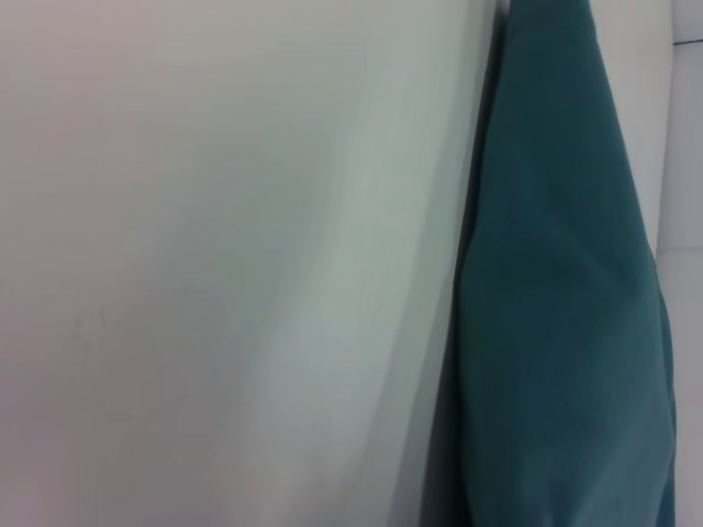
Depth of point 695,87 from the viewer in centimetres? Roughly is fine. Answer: 102 cm from the camera.
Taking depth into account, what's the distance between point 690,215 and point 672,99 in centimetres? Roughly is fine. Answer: I'd say 21 cm.
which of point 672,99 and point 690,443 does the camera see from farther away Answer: The more distant is point 672,99.
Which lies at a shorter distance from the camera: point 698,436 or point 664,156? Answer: point 698,436
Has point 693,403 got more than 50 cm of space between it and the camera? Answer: Yes.
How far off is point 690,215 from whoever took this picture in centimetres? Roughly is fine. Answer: It's roughly 93 cm from the lens.
